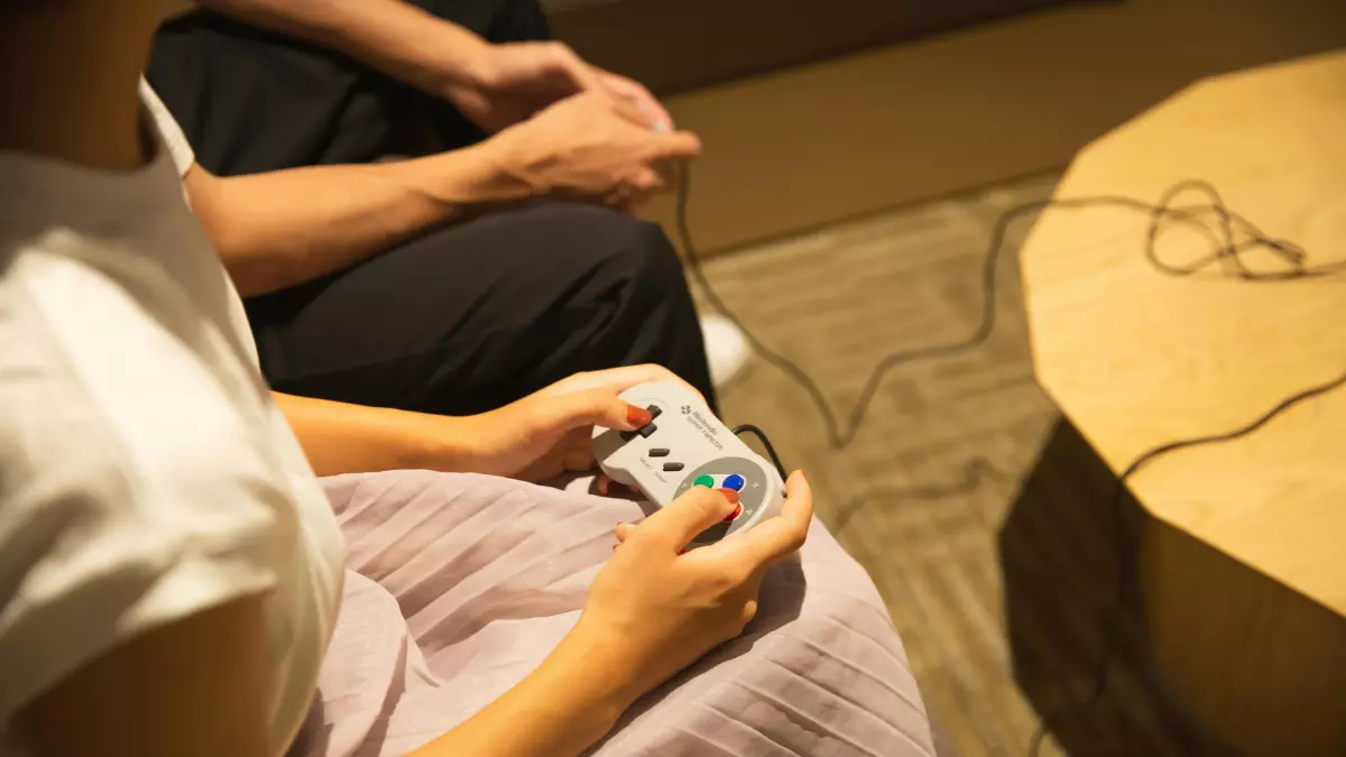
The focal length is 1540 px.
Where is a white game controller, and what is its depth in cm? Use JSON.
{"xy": [688, 458], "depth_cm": 96.2}
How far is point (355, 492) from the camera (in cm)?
95.5
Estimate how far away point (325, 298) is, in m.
1.105
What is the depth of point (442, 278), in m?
1.106
